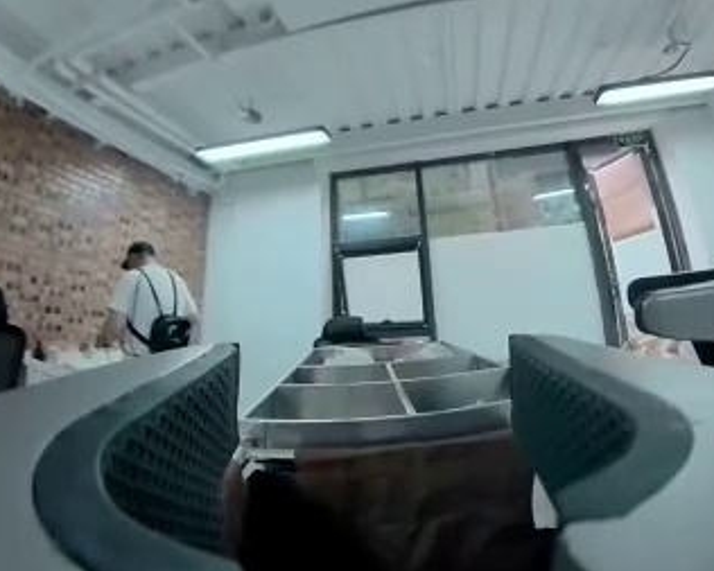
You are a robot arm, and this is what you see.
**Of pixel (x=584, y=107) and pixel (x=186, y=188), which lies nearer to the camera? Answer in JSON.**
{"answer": "pixel (x=584, y=107)"}

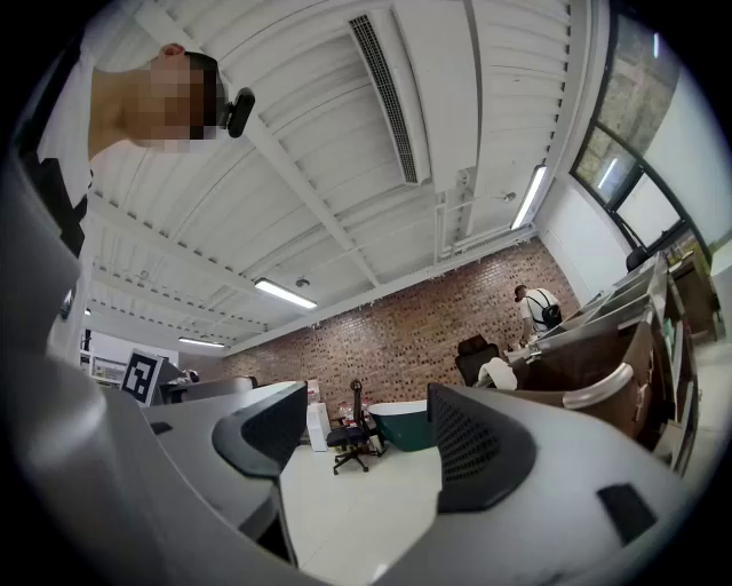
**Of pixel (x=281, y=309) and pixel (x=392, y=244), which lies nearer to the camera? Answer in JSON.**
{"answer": "pixel (x=392, y=244)"}

